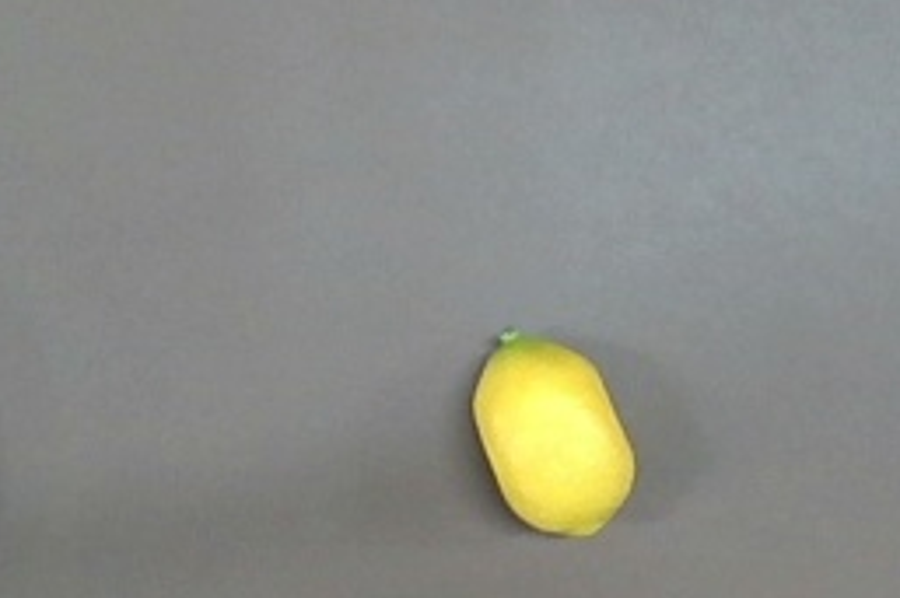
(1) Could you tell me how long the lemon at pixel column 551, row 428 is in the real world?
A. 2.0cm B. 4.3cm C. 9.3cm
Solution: C
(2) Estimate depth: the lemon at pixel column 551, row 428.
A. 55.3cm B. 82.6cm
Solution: A
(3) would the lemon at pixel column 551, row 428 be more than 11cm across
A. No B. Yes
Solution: A
